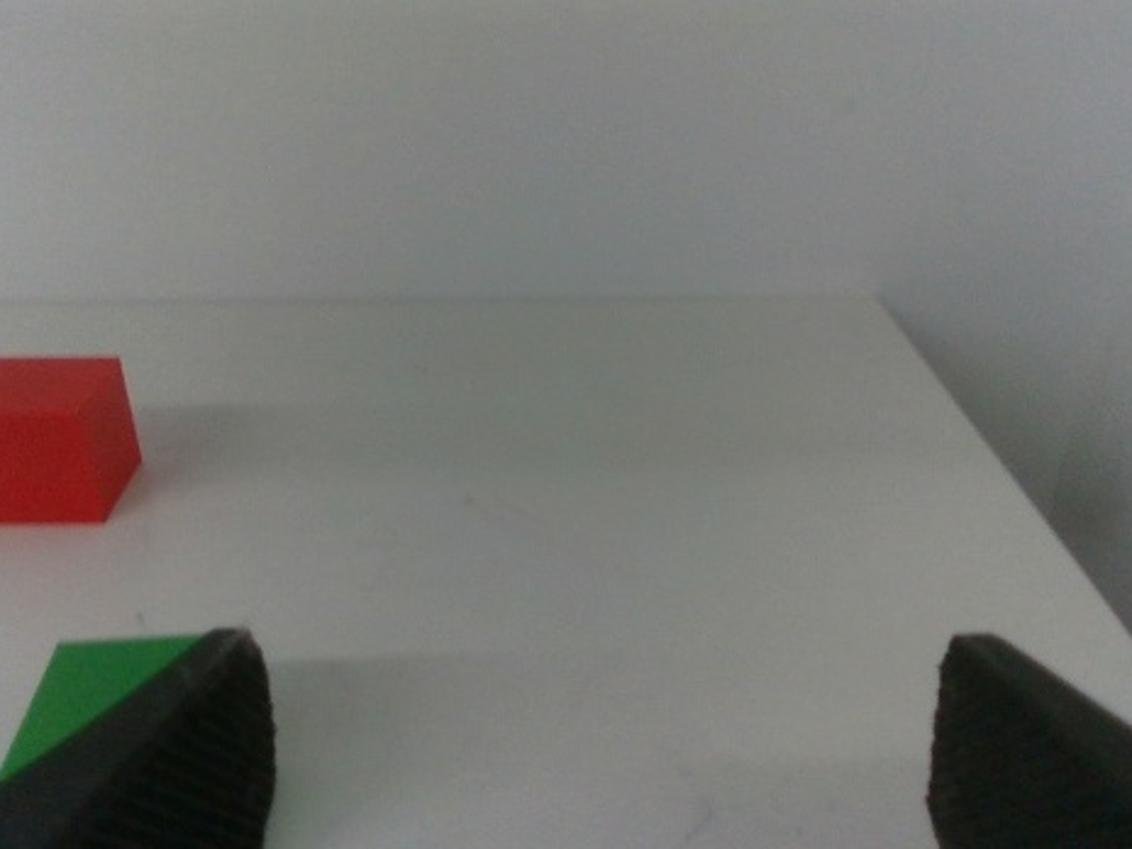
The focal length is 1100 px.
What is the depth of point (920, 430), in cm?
52.7
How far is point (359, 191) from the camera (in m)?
0.614
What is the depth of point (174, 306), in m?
0.628
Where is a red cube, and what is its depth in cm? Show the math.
Location: (40, 420)
Opposite edges: (39, 358), (43, 519)
Span in pixels = √((43 - 39)² + (519 - 358)²) = 161 px
Physical span ≈ 6.7 cm
Depth = focal length × physical span / span in pixels = 1100 × 6.7 / 161 = 45.8 cm
